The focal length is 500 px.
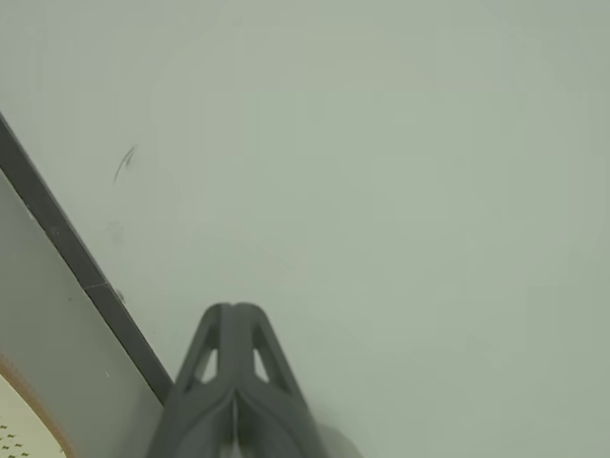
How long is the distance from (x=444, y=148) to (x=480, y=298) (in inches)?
8.59

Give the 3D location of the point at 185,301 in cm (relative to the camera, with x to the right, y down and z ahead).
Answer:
(-18.7, 11.3, 75.5)

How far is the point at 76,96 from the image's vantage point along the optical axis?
1.989 ft

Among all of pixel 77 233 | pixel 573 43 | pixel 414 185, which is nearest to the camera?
pixel 573 43

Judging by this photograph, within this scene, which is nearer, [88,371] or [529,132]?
[529,132]

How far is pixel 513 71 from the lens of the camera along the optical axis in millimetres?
543

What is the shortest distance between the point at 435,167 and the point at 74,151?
18.24 inches

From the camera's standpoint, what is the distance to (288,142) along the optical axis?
1.994ft

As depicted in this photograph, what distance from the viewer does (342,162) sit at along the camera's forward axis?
2.011 feet

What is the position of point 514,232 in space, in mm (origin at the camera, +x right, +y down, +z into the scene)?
(252, 6, 627)

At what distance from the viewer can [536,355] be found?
2.338ft

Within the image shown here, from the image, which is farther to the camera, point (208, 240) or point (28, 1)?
point (208, 240)

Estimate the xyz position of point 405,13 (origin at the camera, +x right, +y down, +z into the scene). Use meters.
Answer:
(0.099, -0.214, 0.528)

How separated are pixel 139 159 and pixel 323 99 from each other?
250mm

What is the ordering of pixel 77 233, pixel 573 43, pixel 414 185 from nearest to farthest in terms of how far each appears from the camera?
pixel 573 43 → pixel 414 185 → pixel 77 233

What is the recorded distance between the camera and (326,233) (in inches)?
26.06

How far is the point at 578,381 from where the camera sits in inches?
28.54

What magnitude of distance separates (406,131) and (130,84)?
32.9 cm

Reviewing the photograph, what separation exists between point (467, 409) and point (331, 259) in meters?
0.35

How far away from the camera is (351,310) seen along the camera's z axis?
0.72 meters

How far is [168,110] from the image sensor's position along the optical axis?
1.979ft

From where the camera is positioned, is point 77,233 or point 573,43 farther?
point 77,233

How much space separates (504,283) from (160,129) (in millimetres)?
483
